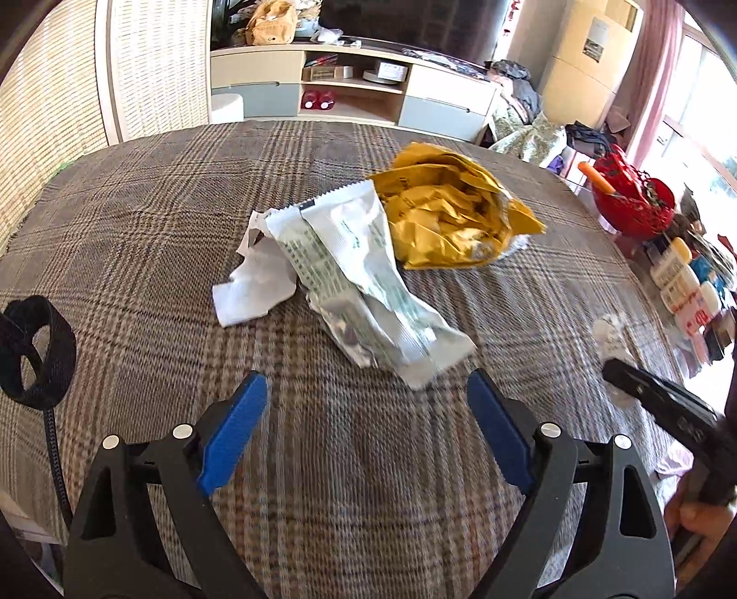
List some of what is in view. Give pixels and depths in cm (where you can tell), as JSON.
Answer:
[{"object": "black strap", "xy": [37, 349]}, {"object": "long white wrapper", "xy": [359, 286], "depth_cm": 13.8}, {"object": "crumpled yellow bag", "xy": [451, 221], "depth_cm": 18.2}, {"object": "white paper scrap", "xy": [253, 295], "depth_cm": 15.6}, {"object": "low TV cabinet", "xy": [350, 92], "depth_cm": 126.4}]

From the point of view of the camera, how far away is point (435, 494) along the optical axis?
118mm

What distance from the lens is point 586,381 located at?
0.17 metres

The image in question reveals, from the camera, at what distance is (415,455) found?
12.9 centimetres

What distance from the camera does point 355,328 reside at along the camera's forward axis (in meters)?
0.15

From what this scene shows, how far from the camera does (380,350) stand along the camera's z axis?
5.79 inches

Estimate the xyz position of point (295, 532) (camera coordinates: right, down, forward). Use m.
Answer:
(-0.034, 0.111, 0.096)

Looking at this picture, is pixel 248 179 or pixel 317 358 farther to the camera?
pixel 248 179

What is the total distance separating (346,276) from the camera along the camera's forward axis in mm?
139

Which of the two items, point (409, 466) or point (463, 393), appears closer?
point (409, 466)

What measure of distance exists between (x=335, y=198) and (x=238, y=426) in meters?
0.13

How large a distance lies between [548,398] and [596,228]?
0.36 meters

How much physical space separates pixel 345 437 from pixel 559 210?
1.371 feet

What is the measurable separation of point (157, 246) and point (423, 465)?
0.24 m

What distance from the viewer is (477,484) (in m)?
0.12

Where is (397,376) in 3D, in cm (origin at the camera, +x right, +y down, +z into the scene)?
(1.6, 4.5, 15.6)

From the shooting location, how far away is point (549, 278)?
23.7 centimetres
